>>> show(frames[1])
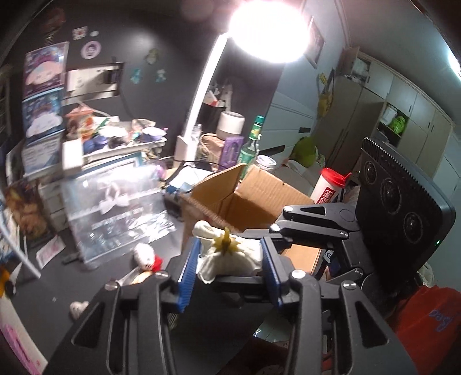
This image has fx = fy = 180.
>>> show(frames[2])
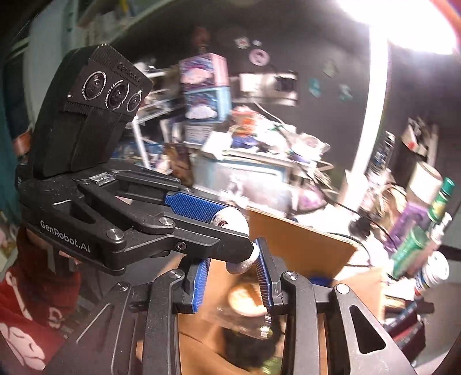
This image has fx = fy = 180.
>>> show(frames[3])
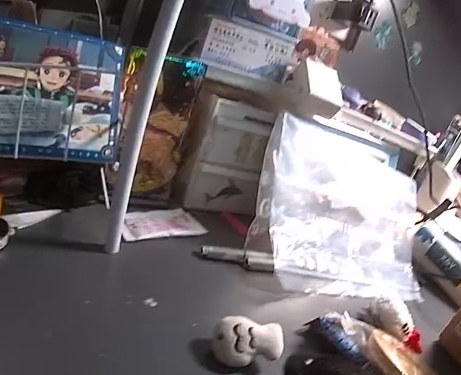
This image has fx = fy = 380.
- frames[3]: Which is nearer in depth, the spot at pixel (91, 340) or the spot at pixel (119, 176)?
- the spot at pixel (91, 340)
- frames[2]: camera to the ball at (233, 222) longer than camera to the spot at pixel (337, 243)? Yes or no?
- no
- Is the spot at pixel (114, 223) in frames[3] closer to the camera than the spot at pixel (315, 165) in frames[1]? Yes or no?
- yes
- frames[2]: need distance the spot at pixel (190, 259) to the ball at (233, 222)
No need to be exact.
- 4 cm
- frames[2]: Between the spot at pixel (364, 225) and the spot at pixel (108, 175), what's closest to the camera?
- the spot at pixel (108, 175)
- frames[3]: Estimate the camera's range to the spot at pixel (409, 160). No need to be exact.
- 49 cm
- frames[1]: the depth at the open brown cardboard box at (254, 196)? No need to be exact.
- 36 cm
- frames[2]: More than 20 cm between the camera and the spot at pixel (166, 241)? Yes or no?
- no
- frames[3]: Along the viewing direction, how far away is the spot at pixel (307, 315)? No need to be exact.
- 31 cm
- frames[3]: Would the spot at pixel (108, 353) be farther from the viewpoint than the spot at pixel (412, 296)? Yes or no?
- no
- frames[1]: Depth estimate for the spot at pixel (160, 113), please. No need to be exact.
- 51 cm
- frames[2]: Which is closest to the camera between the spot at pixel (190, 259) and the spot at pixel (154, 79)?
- the spot at pixel (190, 259)
